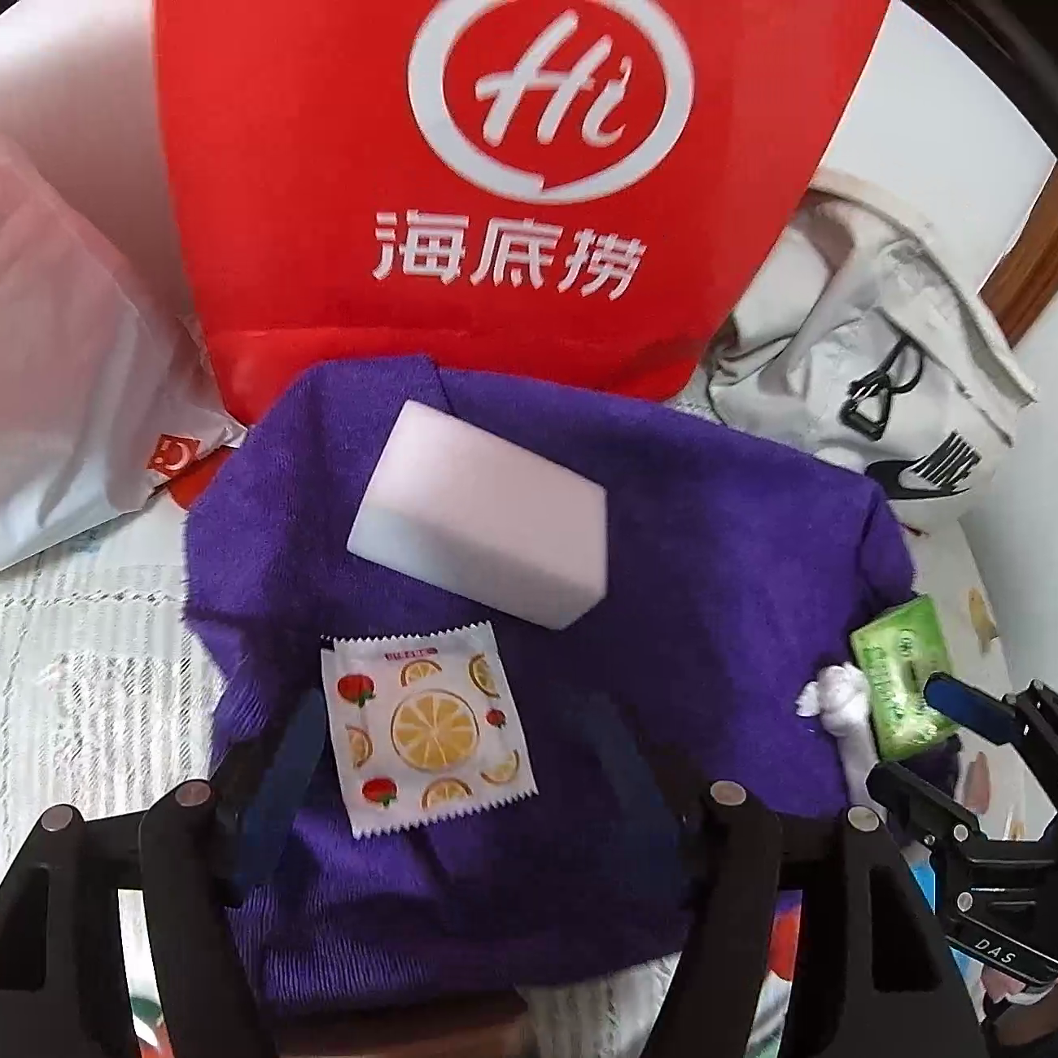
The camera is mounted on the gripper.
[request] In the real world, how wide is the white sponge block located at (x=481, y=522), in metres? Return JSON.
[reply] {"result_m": 0.055}
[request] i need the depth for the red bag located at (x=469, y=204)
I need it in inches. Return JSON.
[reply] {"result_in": 5.0}
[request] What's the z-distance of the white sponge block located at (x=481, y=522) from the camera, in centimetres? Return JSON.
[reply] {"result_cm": 15.3}
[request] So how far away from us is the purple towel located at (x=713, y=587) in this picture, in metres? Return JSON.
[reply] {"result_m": 0.207}
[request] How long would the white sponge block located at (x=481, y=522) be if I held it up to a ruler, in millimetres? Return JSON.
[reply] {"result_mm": 82}
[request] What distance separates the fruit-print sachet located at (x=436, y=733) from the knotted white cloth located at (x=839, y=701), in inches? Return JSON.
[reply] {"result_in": 7.0}
